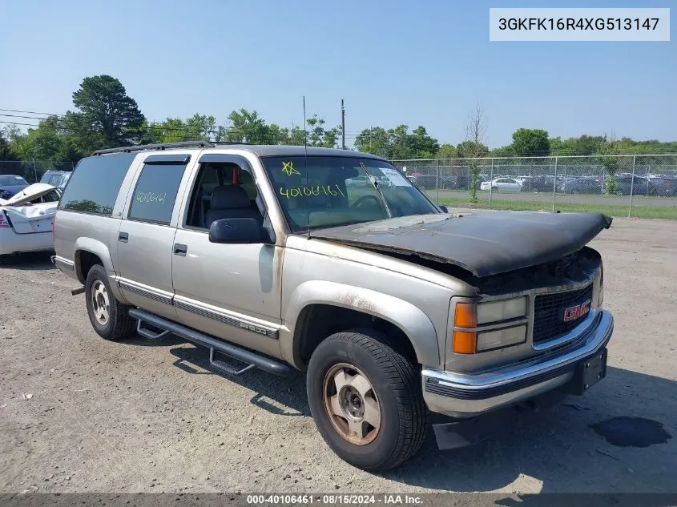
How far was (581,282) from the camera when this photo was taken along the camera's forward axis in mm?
3311

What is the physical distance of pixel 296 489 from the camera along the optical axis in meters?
3.13

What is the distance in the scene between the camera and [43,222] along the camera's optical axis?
1020 centimetres

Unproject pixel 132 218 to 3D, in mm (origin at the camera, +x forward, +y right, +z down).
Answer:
(5098, -1948, -333)

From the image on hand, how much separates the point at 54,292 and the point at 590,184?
2276 cm

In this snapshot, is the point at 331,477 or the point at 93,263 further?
the point at 93,263

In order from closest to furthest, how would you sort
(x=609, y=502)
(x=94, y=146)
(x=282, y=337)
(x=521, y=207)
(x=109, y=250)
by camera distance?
(x=609, y=502), (x=282, y=337), (x=109, y=250), (x=521, y=207), (x=94, y=146)

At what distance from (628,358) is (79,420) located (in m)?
4.78

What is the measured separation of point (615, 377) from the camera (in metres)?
4.64

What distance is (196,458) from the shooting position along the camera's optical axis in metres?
3.49

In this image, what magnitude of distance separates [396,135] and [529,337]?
54747 mm

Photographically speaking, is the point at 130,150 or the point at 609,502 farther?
the point at 130,150

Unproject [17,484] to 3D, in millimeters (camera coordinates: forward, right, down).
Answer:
(3248, -1936, 1391)

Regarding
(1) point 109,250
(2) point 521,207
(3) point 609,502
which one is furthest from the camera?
(2) point 521,207

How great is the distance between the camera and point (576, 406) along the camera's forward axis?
162 inches

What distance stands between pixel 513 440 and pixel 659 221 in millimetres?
16821

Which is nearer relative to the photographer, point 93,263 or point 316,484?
point 316,484

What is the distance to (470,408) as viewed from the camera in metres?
2.79

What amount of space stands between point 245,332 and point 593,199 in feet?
77.5

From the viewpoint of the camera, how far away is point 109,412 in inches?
165

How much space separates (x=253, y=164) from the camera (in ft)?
13.5

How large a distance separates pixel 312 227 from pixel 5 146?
5869 cm

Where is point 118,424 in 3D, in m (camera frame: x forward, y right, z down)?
(3.99, -1.62, 1.26)
